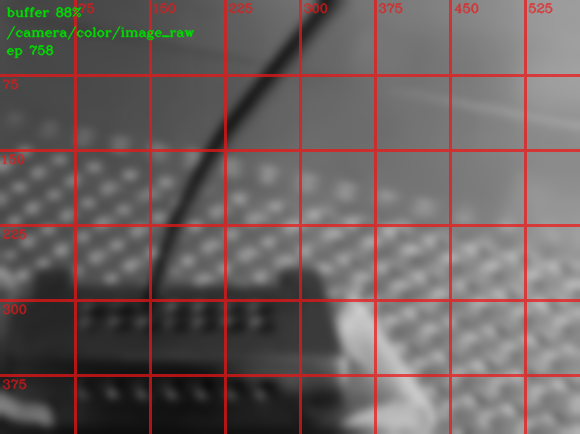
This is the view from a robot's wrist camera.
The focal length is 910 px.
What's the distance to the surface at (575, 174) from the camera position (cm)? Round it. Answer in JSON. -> {"value_cm": 46}
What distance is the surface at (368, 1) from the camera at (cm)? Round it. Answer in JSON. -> {"value_cm": 45}
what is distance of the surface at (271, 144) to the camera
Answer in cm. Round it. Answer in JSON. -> {"value_cm": 47}
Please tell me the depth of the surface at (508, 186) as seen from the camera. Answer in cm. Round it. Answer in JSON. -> {"value_cm": 47}
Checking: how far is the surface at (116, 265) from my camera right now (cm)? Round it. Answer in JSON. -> {"value_cm": 49}
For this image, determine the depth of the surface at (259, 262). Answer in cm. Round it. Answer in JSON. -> {"value_cm": 49}
